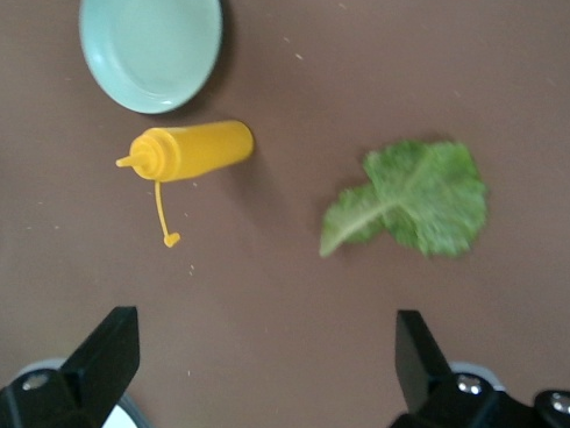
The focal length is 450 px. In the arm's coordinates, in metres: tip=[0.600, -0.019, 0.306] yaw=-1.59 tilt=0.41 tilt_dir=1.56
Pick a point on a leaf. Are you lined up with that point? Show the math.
Leaf: at (426, 192)
Going straight down, the gripper lands at: (407, 185)
Gap right in the image ≈ 0.017 m
Gap up in the image ≈ -0.006 m
Image right, in the arm's axes = (cos(yaw), sin(yaw)) = (cos(-1.59), sin(-1.59)) = (-0.019, -1.000)
Image up, in the arm's axes = (-sin(yaw), cos(yaw)) = (1.000, -0.019)
Move = gap right × image right + gap up × image up = 0.017 × (-0.019, -1.000) + (-0.006) × (1.000, -0.019) = (-0.006, -0.017) m
Goal = tip + move = (0.600, -0.019) + (-0.006, -0.017) = (0.594, -0.036) m
Distance to move = √((-0.006)² + (-0.017)²) = 0.018 m
Lined up (within 0.02 m)? 0.018 < 0.02, so yes
